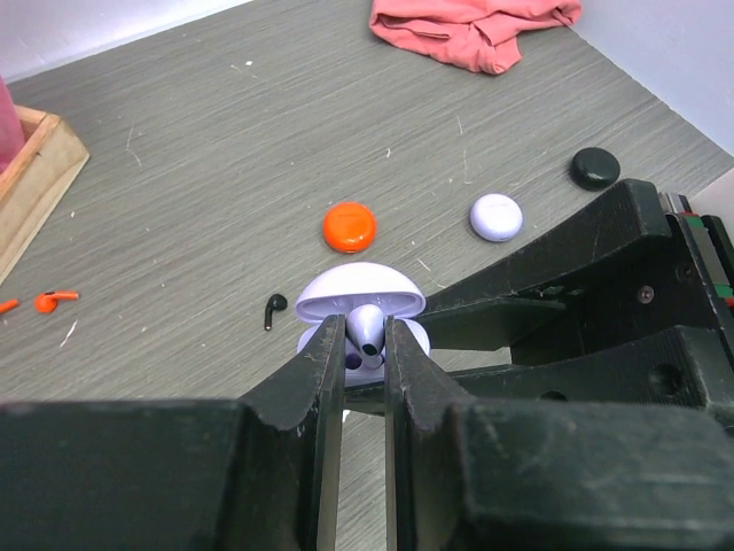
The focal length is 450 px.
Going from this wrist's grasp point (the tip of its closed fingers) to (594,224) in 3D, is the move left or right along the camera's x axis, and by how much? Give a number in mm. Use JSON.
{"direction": "right", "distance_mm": 73}

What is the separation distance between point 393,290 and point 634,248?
7.4cm

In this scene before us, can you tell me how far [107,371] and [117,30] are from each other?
42.4 cm

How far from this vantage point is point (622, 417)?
0.034 metres

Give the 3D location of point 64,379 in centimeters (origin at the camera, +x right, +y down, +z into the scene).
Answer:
(-24.2, 8.2, 35.5)

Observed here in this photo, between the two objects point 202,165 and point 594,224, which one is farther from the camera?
point 202,165

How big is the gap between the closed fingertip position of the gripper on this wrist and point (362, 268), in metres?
0.022

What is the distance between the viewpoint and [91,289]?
1.282 ft

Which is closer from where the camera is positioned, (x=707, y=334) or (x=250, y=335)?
(x=707, y=334)

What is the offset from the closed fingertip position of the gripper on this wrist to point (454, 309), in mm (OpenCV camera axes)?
(34, -5, 15)

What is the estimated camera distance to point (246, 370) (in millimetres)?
366

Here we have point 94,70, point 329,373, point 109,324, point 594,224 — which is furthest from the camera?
point 94,70

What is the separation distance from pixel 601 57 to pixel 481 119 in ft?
0.674

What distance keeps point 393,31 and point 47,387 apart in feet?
1.698

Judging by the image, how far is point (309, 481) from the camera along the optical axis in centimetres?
6.2

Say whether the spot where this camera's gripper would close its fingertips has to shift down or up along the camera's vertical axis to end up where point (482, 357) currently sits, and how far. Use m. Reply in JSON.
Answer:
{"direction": "down", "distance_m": 0.051}

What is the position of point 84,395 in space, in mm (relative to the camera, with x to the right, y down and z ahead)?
(-223, 93, 351)

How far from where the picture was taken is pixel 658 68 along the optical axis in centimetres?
55.0

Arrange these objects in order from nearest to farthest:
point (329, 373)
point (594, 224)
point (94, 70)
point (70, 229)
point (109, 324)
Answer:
point (329, 373) → point (594, 224) → point (109, 324) → point (70, 229) → point (94, 70)

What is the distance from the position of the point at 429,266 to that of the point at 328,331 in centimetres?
29.5

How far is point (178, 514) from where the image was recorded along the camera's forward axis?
3.0 cm

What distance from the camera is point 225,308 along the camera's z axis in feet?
1.275

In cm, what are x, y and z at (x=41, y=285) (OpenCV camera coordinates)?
(-28.6, 0.7, 39.0)

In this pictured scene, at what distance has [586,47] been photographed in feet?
1.871

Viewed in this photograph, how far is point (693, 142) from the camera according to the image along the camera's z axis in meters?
0.505

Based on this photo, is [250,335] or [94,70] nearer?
[250,335]

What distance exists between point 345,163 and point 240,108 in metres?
0.140
